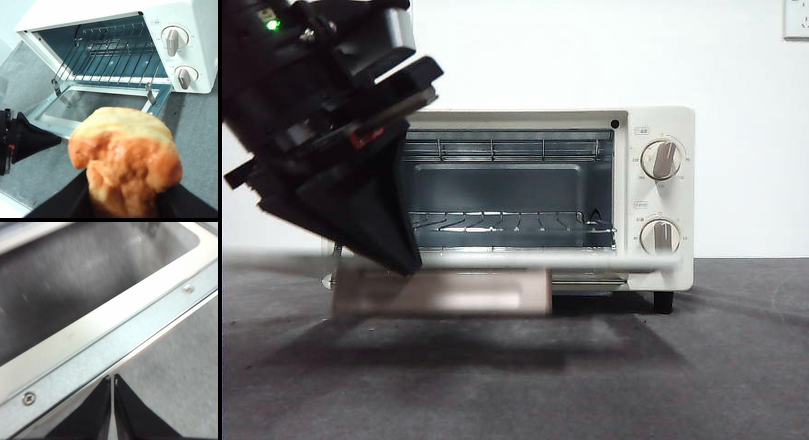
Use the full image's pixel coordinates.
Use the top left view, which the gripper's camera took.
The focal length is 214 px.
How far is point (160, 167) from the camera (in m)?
0.077
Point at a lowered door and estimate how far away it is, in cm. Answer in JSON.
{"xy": [81, 107], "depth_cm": 53.1}
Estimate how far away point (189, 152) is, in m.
0.355
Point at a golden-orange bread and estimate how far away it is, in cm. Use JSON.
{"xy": [126, 160], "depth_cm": 7.8}
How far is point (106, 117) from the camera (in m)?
0.096
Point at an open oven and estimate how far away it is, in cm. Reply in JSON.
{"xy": [204, 43], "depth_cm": 29.2}
